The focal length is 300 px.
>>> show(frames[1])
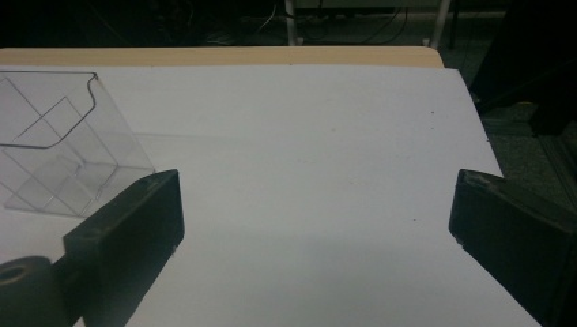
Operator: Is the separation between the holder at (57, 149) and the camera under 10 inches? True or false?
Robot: True
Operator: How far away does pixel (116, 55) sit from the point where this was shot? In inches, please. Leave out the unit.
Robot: 19.3
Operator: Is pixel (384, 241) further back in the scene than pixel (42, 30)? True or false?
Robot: False
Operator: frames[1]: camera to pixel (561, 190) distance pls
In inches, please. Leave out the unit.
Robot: 39.5
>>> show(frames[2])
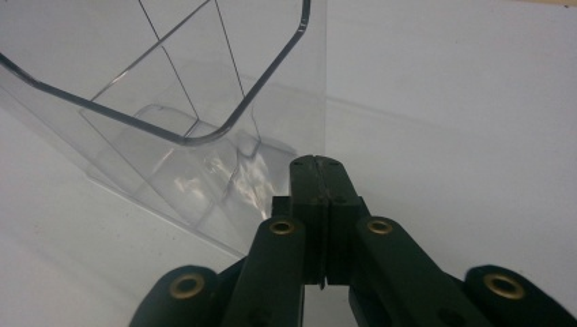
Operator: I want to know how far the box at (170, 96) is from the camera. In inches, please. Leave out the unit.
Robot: 7.7
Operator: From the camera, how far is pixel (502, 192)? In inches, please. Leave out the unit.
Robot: 5.2
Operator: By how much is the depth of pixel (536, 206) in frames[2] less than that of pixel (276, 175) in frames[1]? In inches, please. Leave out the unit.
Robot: 5.2
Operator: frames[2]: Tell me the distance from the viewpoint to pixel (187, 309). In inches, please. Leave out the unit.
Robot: 2.0
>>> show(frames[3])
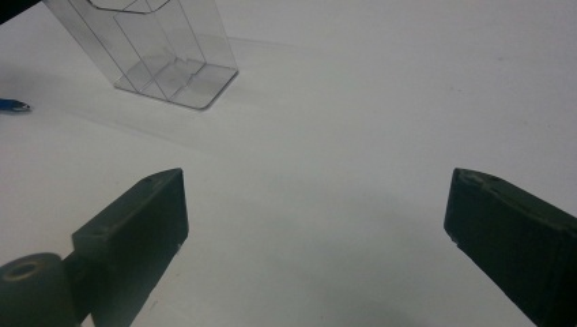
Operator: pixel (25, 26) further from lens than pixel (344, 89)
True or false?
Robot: True
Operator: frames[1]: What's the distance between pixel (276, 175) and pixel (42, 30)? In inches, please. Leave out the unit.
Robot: 55.3
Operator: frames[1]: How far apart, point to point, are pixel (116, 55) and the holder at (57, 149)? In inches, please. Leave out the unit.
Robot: 14.9
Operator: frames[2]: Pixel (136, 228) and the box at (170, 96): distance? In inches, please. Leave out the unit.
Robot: 3.6
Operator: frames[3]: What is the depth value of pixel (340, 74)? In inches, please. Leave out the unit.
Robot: 9.9
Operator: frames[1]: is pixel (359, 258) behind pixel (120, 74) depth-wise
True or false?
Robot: False
